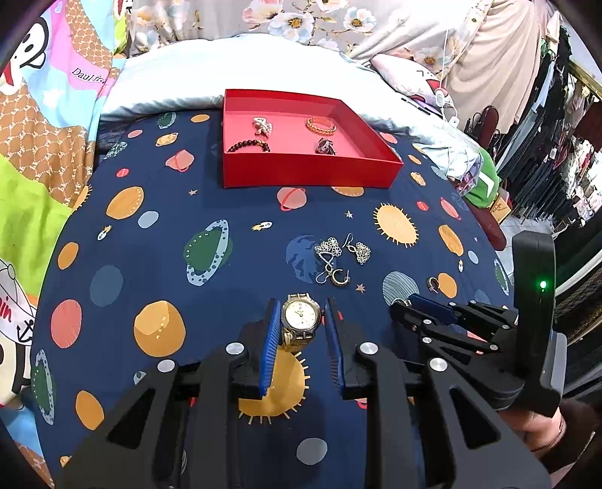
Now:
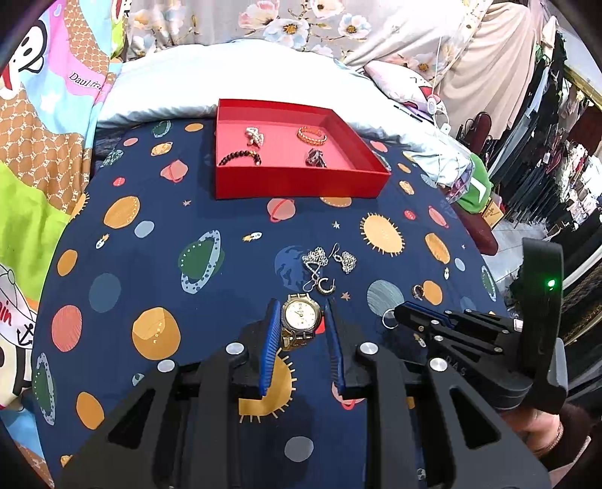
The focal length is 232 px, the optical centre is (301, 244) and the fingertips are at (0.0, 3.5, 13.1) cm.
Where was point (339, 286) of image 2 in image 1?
[353, 278]
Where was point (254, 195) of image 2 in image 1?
[263, 183]
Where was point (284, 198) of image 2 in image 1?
[294, 187]
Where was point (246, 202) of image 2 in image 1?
[255, 191]
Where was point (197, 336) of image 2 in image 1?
[202, 331]
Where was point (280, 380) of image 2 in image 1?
[285, 379]
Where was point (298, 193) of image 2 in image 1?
[309, 182]
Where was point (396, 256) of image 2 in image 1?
[411, 247]
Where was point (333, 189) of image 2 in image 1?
[345, 178]
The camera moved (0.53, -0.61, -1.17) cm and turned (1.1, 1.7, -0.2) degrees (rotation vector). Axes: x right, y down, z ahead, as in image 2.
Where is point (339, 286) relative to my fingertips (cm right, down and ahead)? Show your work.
Same point in image 1: (353, 278)
Lens distortion: small
With the camera's turn undone = (353, 278) rotated by (-1.1, -1.7, 0.2) degrees = (346, 283)
Shift in x = 346 - 339 = 7 px, too small to triangulate
Estimated depth ≈ 23.6 cm
Right of the camera = (x - centre x) * depth / focal length = (339 - 301) * 23.6 / 232 = 3.9 cm
Down from the camera = (y - centre y) * depth / focal length = (286 - 244) * 23.6 / 232 = 4.3 cm
Offset = (right, down, depth) - fingertips = (3.9, 4.3, 23.6) - (0.0, 3.5, 13.1) = (3.9, 0.8, 10.5) cm
Between the fingers? no
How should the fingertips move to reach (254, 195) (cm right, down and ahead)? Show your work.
Same point in image 1: (263, 183)
Lens distortion: small
With the camera's turn undone = (263, 183) rotated by (-1.1, -1.7, 0.2) degrees = (256, 187)
Shift in y = 187 - 195 = -8 px, too small to triangulate
Estimated depth ≈ 27.5 cm
Right of the camera ≈ -5.7 cm
Down from the camera ≈ -6.1 cm
Offset = (right, down, depth) - fingertips = (-5.7, -6.1, 27.5) - (0.0, 3.5, 13.1) = (-5.7, -9.6, 14.4) cm
Between the fingers? no
